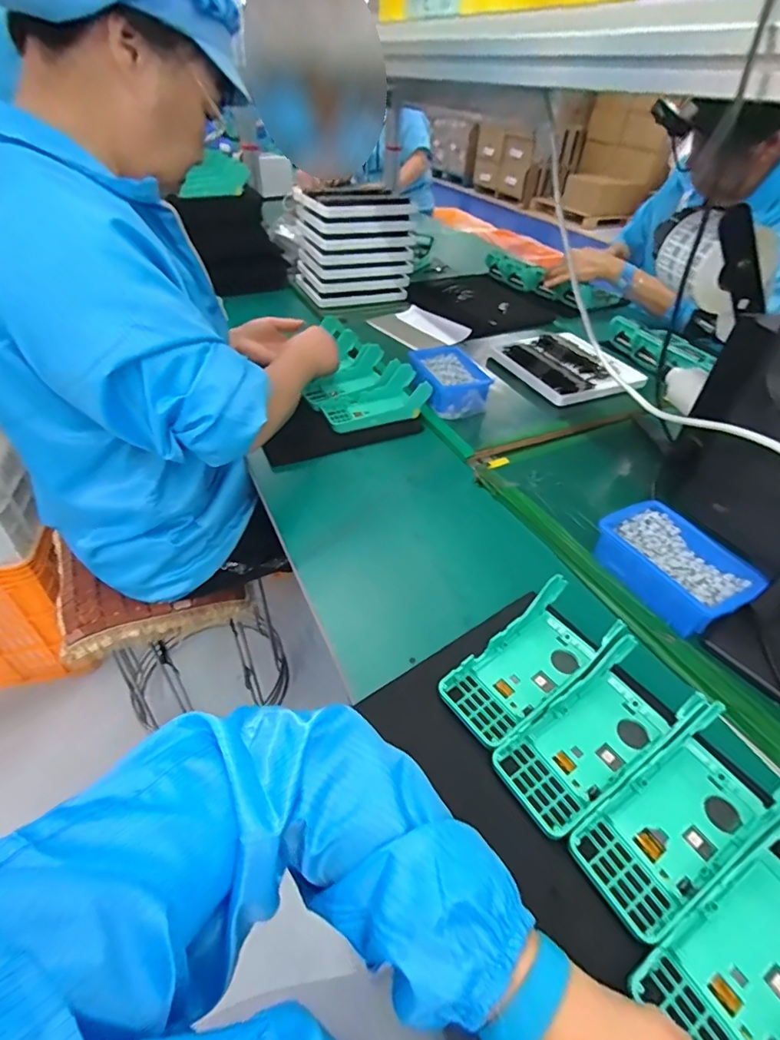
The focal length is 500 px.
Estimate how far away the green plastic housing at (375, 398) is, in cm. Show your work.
Edge pixels: (340, 433), (424, 381)
Actual span ≈ 16.1 cm
Apparent span = sqrt((424 - 340)^2 + (433 - 381)^2) = 99 px
Distance = focal length * actual span / apparent span = 500 * 16.1 / 99 = 81.3 cm
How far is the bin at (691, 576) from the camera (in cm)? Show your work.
Edge pixels: (614, 512), (732, 613)
Actual span ≈ 16.9 cm
Apparent span = sqrt((732 - 614)^2 + (613 - 512)^2) = 155 px
Distance = focal length * actual span / apparent span = 500 * 16.9 / 155 = 54.5 cm
